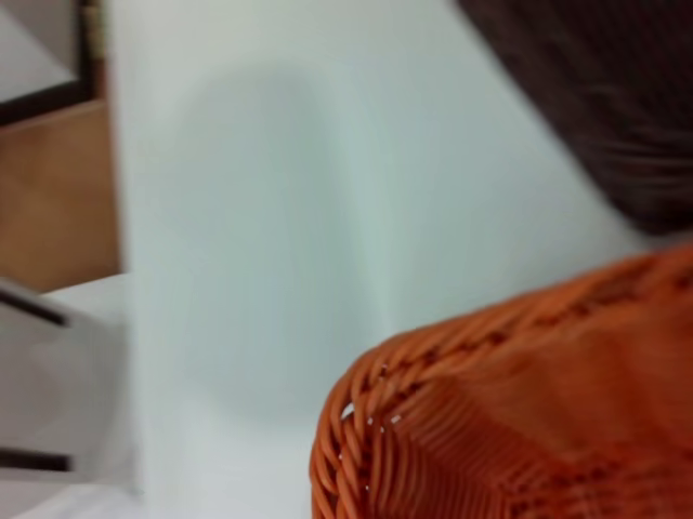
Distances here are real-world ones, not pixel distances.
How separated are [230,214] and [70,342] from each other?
24.80 inches

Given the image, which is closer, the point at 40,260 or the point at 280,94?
the point at 280,94

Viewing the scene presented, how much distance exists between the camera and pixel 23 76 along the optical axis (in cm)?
117.6

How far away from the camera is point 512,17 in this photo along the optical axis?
0.204 meters

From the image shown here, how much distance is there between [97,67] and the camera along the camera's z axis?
122.3 cm

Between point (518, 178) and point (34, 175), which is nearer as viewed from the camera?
point (518, 178)

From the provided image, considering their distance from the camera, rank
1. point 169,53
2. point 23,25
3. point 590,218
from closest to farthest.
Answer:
1. point 590,218
2. point 169,53
3. point 23,25

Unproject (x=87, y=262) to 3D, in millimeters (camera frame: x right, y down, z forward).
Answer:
(-436, 2, 1081)

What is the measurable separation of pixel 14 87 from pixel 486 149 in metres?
1.161

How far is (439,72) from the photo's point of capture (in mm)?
301

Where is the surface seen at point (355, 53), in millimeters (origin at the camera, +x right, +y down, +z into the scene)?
(1, -99, 315)

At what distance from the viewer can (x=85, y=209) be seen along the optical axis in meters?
1.118

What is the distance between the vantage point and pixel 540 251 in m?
0.263

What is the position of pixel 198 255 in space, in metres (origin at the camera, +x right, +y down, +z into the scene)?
(-0.071, -0.002, 0.299)

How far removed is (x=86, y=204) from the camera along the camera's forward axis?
1.120 m

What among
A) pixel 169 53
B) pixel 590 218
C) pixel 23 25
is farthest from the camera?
pixel 23 25

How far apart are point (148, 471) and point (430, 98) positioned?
20.2 centimetres

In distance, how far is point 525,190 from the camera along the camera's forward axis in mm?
272

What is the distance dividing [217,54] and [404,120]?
0.107 meters

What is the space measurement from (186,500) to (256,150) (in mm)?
156

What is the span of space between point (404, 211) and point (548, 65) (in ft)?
0.320

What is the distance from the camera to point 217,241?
0.980 ft
